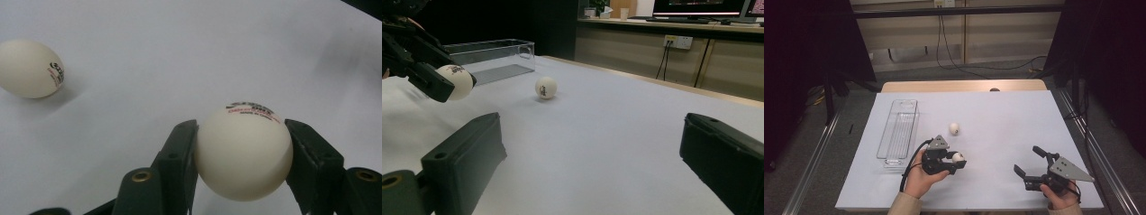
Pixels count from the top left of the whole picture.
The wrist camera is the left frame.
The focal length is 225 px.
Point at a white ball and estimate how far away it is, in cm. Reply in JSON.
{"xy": [243, 153], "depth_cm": 6.9}
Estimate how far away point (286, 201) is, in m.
0.17
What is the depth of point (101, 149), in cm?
15.7
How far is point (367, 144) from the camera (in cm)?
21.7
